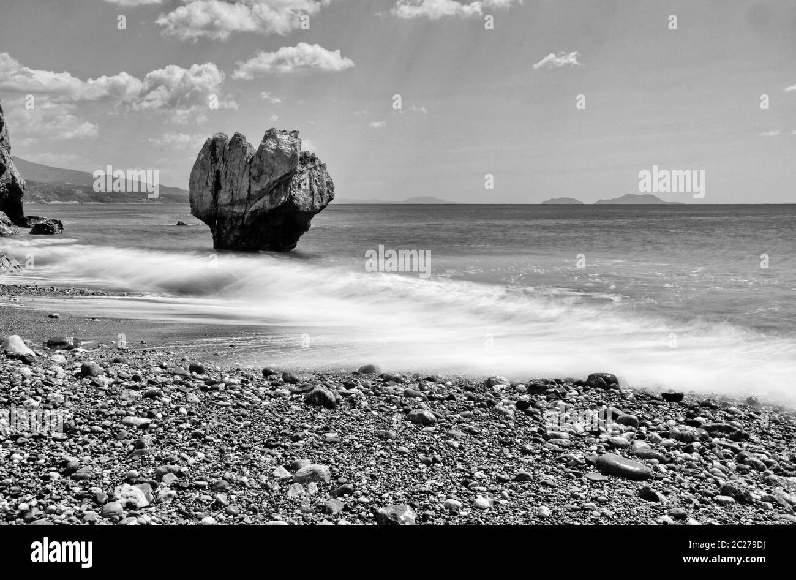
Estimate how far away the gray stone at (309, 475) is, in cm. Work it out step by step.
Endpoints: (292, 476), (330, 473)
Physical span ≈ 35.7 cm
Span in the image = √((330 - 292)² + (476 - 473)²) = 38 px
Focal length ≈ 590 px
Depth = focal length × physical span / span in the image = 590 × 35.7 / 38 = 554.3 cm
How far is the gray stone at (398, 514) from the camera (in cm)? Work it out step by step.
Endpoints: (374, 515), (416, 515)
Physical span ≈ 34.8 cm
Span in the image = 416 - 374 = 42 px
Depth = focal length × physical span / span in the image = 590 × 34.8 / 42 = 488.9 cm
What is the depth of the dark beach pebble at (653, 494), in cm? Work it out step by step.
Endpoints: (639, 489), (663, 501)
Physical span ≈ 25.6 cm
Span in the image = √((663 - 639)² + (501 - 489)²) = 27 px
Depth = focal length × physical span / span in the image = 590 × 25.6 / 27 = 559.4 cm
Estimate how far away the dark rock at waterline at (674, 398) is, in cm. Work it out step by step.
Endpoints: (661, 396), (684, 396)
Physical span ≈ 34.6 cm
Span in the image = 684 - 661 = 23 px
Depth = focal length × physical span / span in the image = 590 × 34.6 / 23 = 887.6 cm
